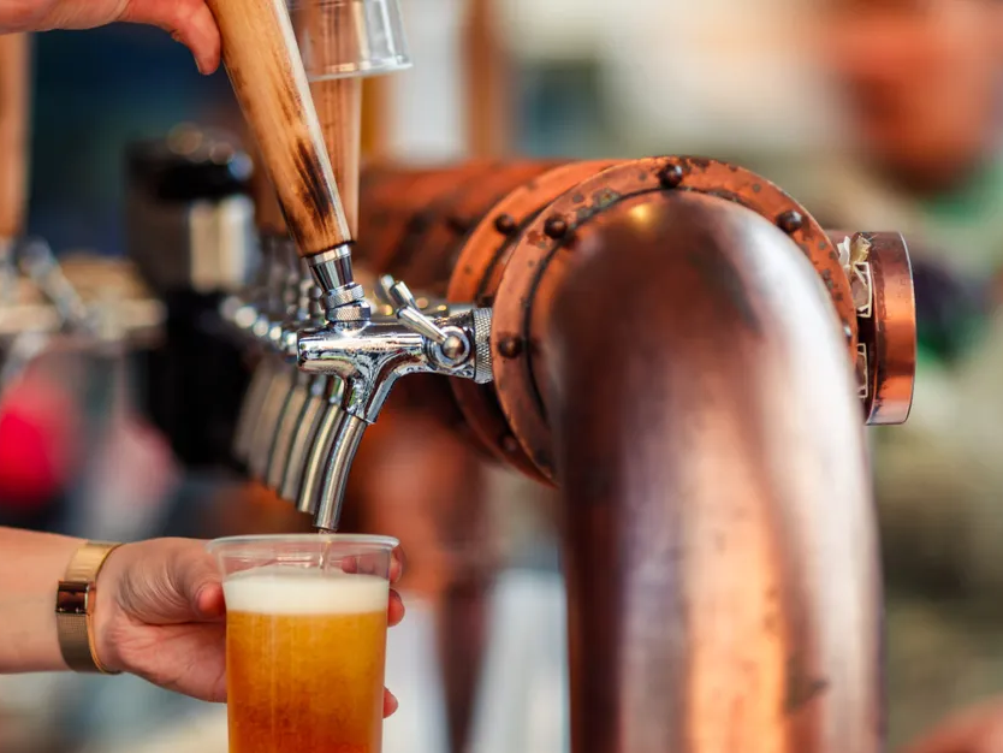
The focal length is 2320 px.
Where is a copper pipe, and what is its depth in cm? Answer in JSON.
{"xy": [711, 517], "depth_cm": 95.2}
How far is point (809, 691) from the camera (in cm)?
93.8
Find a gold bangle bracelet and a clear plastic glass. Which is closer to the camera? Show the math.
Gold bangle bracelet: pixel (81, 608), depth ≈ 131.7 cm
Clear plastic glass: pixel (304, 668), depth ≈ 108.5 cm
Depths: 108.5 < 131.7
Closer to the camera: clear plastic glass
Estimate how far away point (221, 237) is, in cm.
175.9
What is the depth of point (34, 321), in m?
1.808
